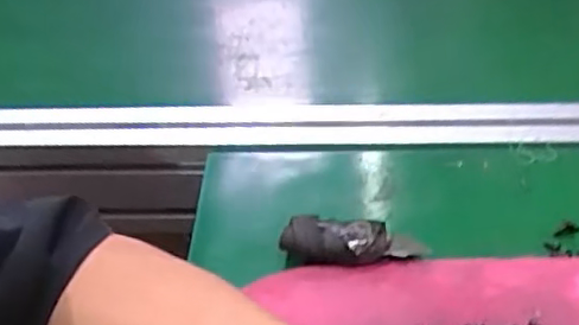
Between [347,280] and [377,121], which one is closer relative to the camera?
[347,280]

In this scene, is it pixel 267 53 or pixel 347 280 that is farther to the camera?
pixel 267 53

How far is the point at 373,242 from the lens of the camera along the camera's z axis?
0.360m

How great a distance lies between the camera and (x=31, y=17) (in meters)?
1.459

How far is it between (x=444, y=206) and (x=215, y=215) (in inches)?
6.41

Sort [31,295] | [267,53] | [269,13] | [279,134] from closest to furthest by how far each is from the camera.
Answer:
[31,295], [279,134], [267,53], [269,13]

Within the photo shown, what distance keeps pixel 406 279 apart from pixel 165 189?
0.200 m

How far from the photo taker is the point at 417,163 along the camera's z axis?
0.437m

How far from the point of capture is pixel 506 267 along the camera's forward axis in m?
0.360

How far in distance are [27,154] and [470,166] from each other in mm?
284

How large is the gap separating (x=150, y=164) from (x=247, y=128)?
7.0 centimetres

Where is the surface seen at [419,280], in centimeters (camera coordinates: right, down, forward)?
(6.4, 5.8, 35.7)

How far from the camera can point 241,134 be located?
46.9 centimetres

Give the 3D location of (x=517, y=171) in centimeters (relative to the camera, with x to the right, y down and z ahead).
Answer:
(13.2, 0.5, 42.4)

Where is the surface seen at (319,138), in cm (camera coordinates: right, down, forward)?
(1.9, -1.5, 45.9)

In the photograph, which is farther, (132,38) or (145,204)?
(132,38)

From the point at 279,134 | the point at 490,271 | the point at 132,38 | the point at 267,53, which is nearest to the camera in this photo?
the point at 490,271

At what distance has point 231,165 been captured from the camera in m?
0.462

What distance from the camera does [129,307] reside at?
0.957ft

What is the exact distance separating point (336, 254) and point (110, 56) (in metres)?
1.127

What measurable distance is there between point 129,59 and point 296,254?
1086 mm

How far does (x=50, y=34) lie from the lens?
4.737ft

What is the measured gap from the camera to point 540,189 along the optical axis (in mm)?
411
